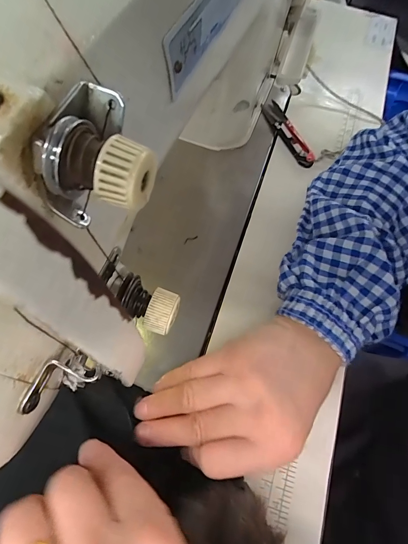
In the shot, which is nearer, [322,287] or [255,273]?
[322,287]

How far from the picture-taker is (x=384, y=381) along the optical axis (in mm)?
385

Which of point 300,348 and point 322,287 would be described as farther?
point 322,287

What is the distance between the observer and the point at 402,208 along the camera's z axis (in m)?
0.27

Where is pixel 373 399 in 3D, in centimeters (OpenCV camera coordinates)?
(20.0, 15.1, 38.5)

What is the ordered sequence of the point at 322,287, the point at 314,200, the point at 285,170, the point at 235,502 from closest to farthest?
the point at 235,502
the point at 322,287
the point at 314,200
the point at 285,170

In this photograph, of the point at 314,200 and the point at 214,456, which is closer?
the point at 214,456

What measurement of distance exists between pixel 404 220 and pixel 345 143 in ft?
0.51

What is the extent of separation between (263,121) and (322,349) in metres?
0.28

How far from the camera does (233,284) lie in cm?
29.2

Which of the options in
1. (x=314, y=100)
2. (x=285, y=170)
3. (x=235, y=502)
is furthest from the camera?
(x=314, y=100)

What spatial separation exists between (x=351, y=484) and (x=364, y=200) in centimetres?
30.3

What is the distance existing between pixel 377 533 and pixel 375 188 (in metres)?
0.32

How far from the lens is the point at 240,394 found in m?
0.20

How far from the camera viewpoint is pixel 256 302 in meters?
0.29

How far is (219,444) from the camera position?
0.631ft

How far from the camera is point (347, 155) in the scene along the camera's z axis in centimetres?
30.9

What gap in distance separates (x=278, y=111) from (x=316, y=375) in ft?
1.04

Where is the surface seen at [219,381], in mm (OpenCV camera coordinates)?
(10, 68, 204)

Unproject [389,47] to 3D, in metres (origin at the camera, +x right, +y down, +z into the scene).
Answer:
(0.272, -0.330, 0.479)

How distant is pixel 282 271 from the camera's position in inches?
9.88

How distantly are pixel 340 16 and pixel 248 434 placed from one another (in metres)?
0.61

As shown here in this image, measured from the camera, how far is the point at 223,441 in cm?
19.3
